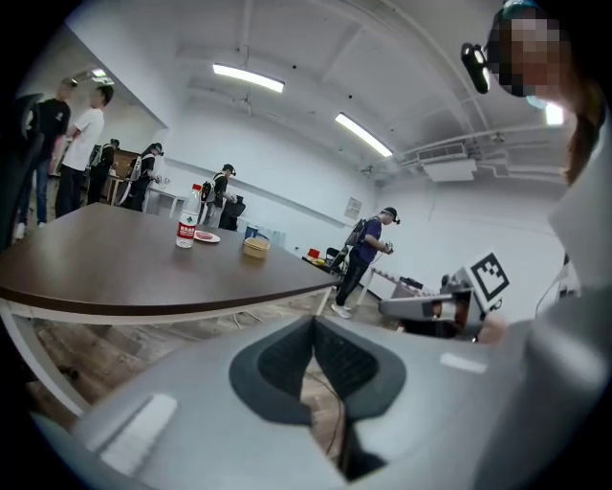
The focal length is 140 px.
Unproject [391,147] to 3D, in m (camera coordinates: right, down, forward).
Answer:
(1.960, -2.307, 2.780)

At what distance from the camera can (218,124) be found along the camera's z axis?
2.553 metres

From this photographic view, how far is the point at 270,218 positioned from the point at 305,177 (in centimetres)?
141.1

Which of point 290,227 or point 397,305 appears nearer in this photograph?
point 397,305

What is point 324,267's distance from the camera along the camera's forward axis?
8.195 feet

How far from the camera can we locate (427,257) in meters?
2.468

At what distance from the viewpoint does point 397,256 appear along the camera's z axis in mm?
3177

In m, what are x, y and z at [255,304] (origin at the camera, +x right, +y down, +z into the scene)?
(-0.148, 0.168, 0.371)

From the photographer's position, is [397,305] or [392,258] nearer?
[397,305]

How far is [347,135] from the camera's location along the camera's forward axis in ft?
9.602

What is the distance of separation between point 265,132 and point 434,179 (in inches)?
159.49

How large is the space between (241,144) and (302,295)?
3.844m

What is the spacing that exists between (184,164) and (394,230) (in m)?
5.560

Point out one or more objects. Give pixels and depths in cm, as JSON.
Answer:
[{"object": "shallow tan tub", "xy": [255, 248], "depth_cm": 66.8}]

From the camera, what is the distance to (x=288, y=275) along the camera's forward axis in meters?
0.608

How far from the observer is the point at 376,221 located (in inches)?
68.45

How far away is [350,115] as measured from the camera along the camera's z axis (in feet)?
7.662
